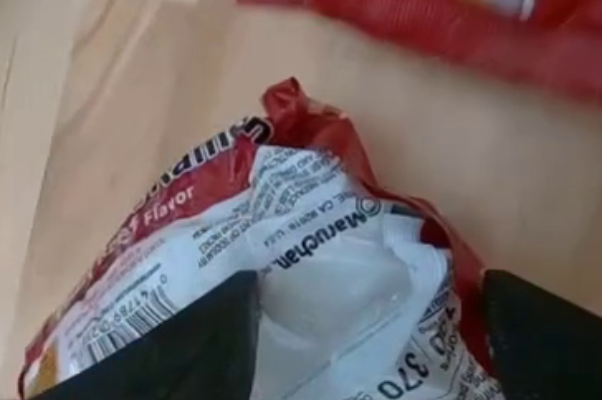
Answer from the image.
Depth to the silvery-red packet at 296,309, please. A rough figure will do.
Looks like 10 cm.

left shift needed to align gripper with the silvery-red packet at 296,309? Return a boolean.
True

